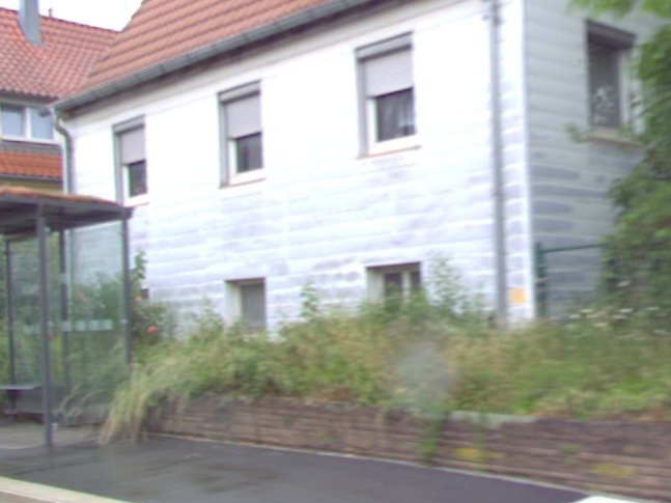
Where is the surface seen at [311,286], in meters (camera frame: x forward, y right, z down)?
(12.51, -0.25, 0.41)

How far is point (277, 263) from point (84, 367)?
2.62 meters

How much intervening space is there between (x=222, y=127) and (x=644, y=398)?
8.94 meters

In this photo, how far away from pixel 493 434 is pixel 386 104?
6473 mm

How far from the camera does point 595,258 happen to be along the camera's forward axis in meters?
11.0

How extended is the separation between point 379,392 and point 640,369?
254 centimetres

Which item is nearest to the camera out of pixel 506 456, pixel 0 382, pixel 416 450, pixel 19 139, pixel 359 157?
pixel 506 456

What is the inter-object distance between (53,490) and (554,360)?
7707mm

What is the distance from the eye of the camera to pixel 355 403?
9.37 meters

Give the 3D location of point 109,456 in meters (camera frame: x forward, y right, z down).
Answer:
(11.45, -2.33, 2.12)

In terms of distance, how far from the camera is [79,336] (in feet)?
44.8

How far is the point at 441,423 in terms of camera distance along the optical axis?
334 inches

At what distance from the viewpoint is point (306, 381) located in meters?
10.2

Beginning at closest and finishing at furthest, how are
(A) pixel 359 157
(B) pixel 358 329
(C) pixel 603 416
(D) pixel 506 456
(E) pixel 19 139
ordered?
(C) pixel 603 416 → (D) pixel 506 456 → (B) pixel 358 329 → (A) pixel 359 157 → (E) pixel 19 139

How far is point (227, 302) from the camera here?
14.7 m

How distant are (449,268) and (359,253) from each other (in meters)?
1.62

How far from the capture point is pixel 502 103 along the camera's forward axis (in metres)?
10.7

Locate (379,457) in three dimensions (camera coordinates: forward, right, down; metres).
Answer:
(8.98, 0.38, 1.74)

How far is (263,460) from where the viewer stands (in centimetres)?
963

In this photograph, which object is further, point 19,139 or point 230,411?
point 19,139

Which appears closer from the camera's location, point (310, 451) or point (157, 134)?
point (310, 451)

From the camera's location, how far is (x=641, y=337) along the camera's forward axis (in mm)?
8669

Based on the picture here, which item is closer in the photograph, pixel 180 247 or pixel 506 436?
pixel 506 436
